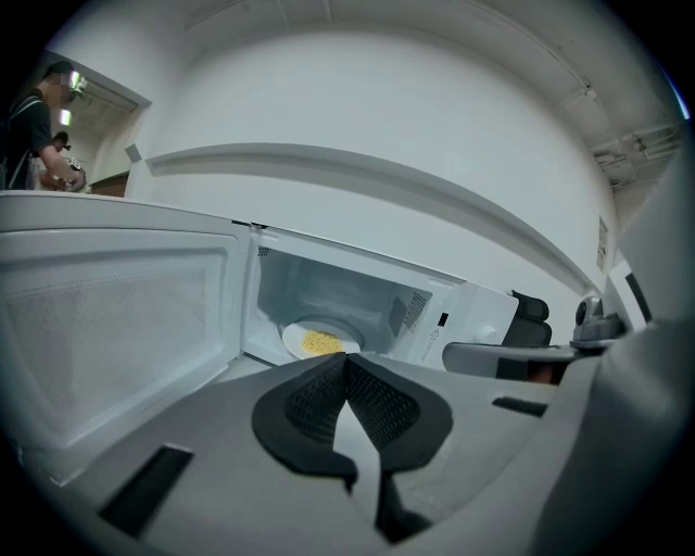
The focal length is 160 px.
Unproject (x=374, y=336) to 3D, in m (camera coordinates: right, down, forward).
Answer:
(0.073, 0.162, 0.426)

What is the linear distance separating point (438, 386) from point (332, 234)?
0.20 meters

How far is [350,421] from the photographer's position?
210 mm

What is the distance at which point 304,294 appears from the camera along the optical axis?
1.733ft

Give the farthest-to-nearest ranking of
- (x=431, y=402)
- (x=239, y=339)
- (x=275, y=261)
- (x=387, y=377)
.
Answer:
1. (x=275, y=261)
2. (x=239, y=339)
3. (x=387, y=377)
4. (x=431, y=402)

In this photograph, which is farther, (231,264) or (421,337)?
(421,337)

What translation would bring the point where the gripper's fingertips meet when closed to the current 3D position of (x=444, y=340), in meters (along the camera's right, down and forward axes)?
(0.146, 0.048, 0.117)

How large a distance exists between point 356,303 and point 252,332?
1.079 feet

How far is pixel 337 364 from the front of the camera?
3.68 inches

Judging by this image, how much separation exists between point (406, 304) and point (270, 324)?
0.976ft

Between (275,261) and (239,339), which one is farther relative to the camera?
(275,261)

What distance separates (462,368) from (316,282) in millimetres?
459

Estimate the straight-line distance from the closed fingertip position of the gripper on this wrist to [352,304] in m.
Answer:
0.42

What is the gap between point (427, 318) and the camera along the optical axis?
0.23 meters

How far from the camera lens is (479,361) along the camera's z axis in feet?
0.37

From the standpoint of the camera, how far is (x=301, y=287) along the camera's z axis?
522 millimetres

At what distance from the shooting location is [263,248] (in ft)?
0.83

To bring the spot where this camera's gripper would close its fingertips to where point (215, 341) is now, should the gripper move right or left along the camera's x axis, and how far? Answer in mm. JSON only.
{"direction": "left", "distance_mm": 209}

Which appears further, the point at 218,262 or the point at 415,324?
the point at 415,324

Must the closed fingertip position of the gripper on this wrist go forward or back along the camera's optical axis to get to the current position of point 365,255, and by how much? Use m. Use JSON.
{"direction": "forward", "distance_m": 0.116}

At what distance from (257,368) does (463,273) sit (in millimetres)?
387

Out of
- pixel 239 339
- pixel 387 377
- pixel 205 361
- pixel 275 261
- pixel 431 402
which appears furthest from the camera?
pixel 275 261

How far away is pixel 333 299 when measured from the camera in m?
0.53

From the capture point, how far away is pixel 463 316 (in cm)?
20.5

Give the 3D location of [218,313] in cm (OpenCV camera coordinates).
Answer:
(-18.8, 5.4, 20.2)

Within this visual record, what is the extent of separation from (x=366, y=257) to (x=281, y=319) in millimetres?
269

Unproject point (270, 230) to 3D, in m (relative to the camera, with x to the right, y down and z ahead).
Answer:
(-0.115, -0.069, 0.232)
